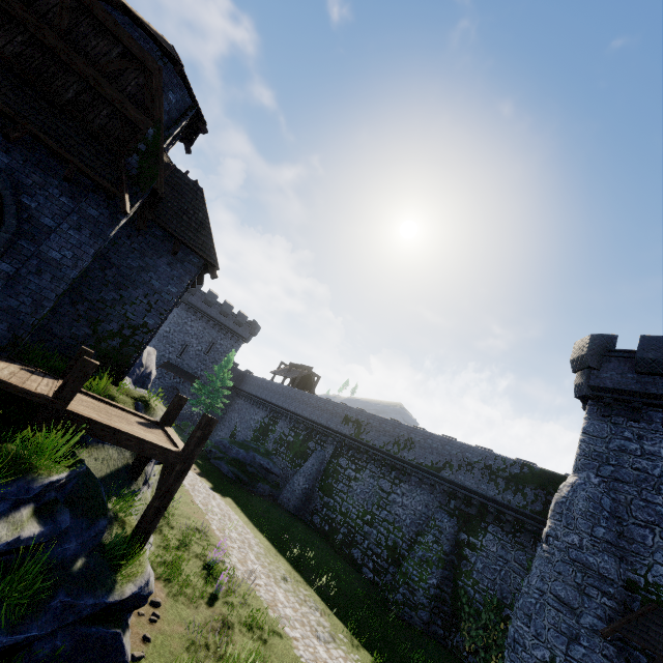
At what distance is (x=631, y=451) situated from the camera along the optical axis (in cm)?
1421

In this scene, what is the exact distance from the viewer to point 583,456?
1522 cm

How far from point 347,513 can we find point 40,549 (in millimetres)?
23504

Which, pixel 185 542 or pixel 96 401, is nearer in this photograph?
pixel 96 401

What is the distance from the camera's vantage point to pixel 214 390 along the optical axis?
3803cm

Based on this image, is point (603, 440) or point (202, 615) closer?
point (202, 615)

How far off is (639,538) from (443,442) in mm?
11069

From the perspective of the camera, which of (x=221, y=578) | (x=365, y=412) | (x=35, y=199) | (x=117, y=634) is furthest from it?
(x=365, y=412)

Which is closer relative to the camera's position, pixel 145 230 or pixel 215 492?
pixel 145 230

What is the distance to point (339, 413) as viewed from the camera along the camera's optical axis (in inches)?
1254

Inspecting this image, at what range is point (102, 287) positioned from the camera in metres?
11.6

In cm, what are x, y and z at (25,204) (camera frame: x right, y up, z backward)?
(-758, 314, -820)

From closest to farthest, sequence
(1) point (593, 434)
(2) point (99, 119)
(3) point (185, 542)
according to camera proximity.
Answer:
1. (2) point (99, 119)
2. (3) point (185, 542)
3. (1) point (593, 434)

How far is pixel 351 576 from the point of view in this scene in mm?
18656

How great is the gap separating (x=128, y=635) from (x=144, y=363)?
1513 centimetres

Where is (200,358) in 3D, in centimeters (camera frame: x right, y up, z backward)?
(-1778, -372, -4497)

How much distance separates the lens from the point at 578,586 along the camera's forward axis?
12.6 m

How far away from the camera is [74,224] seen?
8742mm

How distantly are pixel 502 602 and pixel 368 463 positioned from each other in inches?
476

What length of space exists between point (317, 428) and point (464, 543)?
1702 centimetres

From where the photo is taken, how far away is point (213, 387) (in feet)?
122

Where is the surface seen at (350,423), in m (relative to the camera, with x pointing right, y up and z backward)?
(1.74, -8.34, -30.14)

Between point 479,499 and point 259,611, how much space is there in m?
14.2
